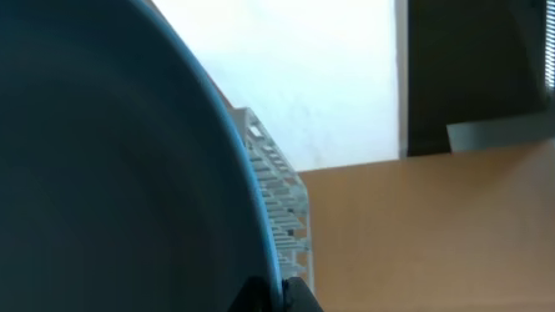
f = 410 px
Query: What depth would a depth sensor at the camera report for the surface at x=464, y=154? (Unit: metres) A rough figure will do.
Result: 1.20 m
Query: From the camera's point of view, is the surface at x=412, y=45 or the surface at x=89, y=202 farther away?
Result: The surface at x=412, y=45
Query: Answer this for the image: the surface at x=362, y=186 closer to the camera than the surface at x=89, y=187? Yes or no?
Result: No
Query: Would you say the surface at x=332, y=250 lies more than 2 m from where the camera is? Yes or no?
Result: No
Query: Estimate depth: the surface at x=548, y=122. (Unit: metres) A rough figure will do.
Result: 1.18 m
